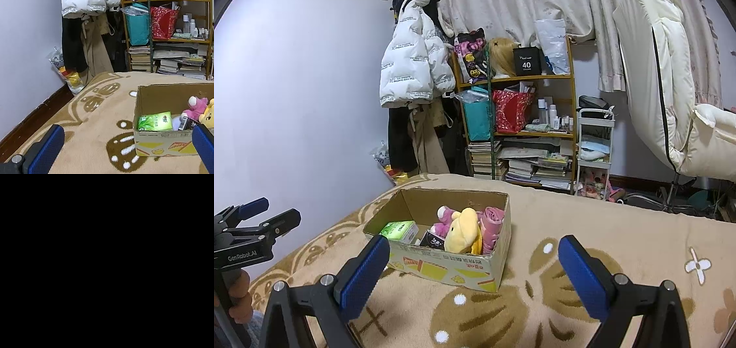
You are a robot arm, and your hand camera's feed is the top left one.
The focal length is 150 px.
Query: When you look at this photo, can you tell me which of the two, the pink plush toy located at column 196, row 107 or pixel column 98, row 66, is positioned farther away from the camera that took it?
Result: Pixel column 98, row 66.
Query: Give me the depth of the patterned beige blanket located at column 90, row 170. [meters]
Result: 0.326 metres.
Query: which one is more distant the cardboard box located at column 182, row 143 or pixel column 170, row 8
Result: Pixel column 170, row 8.
Query: From the camera's point of view, is pixel column 22, row 157 or the green tissue pack located at column 154, row 121 farther away?
Result: The green tissue pack located at column 154, row 121.
Query: How far into the scene is pixel column 164, row 149, counting from the camera? [meters]
Result: 0.297 metres.
Query: Please report the distance between the lens and pixel column 8, row 13. [meters]
Result: 0.864 metres.
Query: how far apart the pink plush toy located at column 196, row 107 and pixel column 22, row 157
[meters]
Result: 0.337 metres.
Query: Order pixel column 50, row 55 and pixel column 200, row 53 by distance to the camera: which is closest?
Result: Pixel column 200, row 53.
